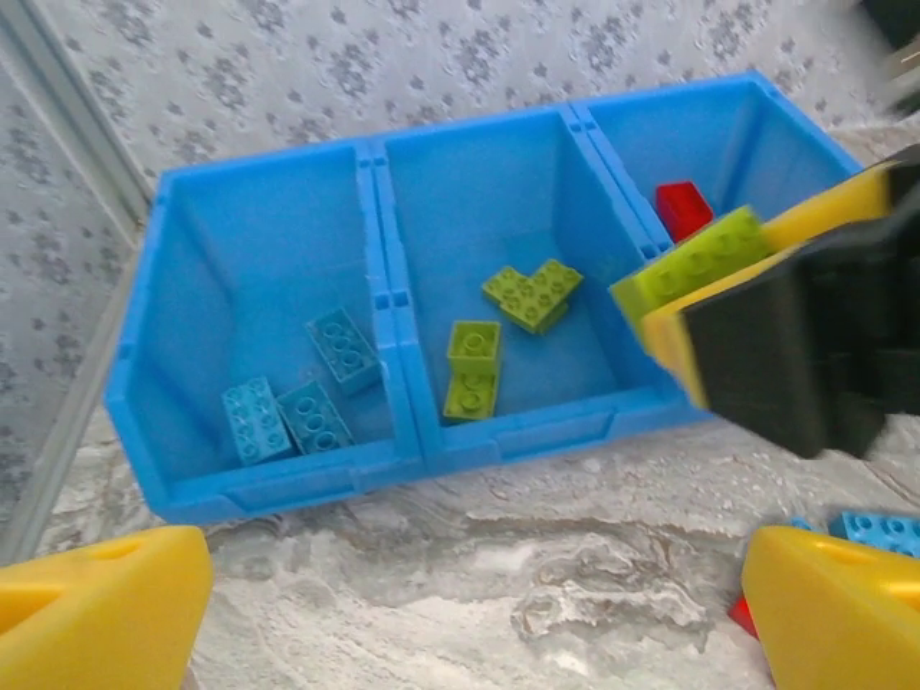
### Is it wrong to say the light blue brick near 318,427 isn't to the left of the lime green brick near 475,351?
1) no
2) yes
2) yes

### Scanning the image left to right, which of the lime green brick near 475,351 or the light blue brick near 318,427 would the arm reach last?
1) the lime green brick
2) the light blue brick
1) the lime green brick

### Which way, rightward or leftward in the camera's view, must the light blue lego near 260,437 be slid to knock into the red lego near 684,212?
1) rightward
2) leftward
1) rightward

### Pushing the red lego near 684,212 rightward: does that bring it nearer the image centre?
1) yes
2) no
2) no

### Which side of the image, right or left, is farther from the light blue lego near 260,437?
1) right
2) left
1) right

